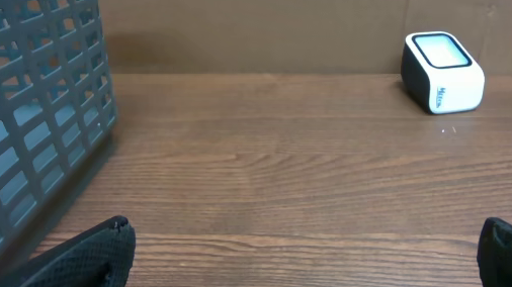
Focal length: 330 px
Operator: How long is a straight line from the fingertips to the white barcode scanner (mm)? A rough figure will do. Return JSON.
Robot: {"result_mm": 424}
